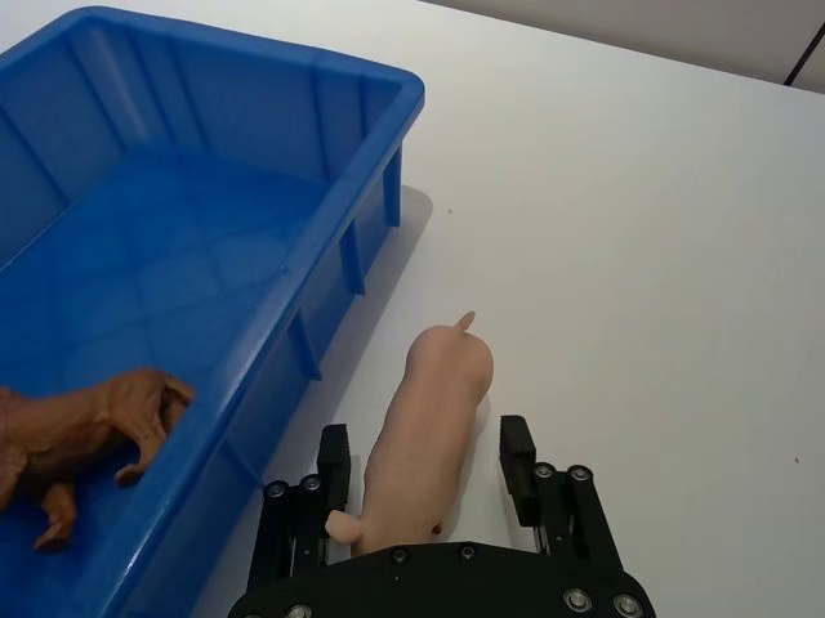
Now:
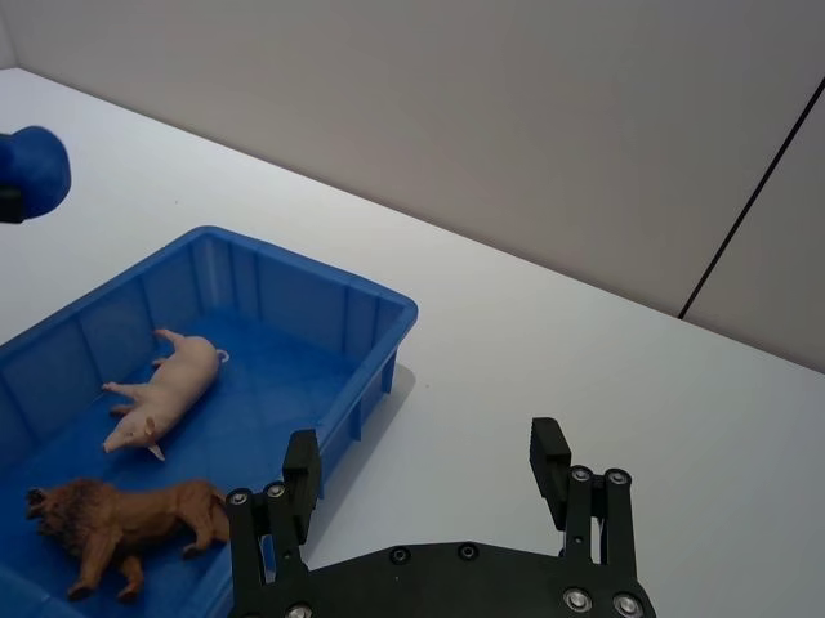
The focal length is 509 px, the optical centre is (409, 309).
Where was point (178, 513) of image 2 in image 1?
[111, 420]
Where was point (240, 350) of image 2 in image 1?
[182, 194]
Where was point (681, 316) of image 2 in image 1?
[789, 81]
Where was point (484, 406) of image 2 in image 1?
[529, 228]
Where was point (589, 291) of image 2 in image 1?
[655, 63]
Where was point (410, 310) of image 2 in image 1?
[412, 88]
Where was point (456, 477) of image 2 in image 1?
[503, 325]
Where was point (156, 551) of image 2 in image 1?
[95, 474]
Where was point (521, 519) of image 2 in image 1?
[599, 372]
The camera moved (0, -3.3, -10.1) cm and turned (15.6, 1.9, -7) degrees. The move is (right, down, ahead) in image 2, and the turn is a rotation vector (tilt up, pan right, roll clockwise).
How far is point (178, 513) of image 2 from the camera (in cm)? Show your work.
Same point in image 1: (111, 420)
Lens distortion: small
Without the rotation = (111, 420) rotated by (-15.6, -1.9, 7) degrees = (36, 538)
Disparity in x = 36 - 178 = -142 px
Pixels from centre = 36 - 409 = -373 px
Depth = (focal length * move right - pixels from centre * move ahead) / disparity = (509 * 0 - (-373) * (-10.1)) / (-142) = (0 - 3767.3) / (-142) = -3767.3 / (-142) = 26.5 cm
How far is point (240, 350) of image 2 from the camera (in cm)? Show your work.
Same point in image 1: (182, 194)
Lens distortion: small
Without the rotation = (182, 194) rotated by (-15.6, -1.9, 7) degrees = (176, 306)
Disparity in x = 176 - 240 = -64 px
Pixels from centre = 176 - 409 = -233 px
Depth = (focal length * move right - pixels from centre * move ahead) / disparity = (509 * 0 - (-233) * (-10.1)) / (-64) = (0 - 2353.3) / (-64) = -2353.3 / (-64) = 36.8 cm
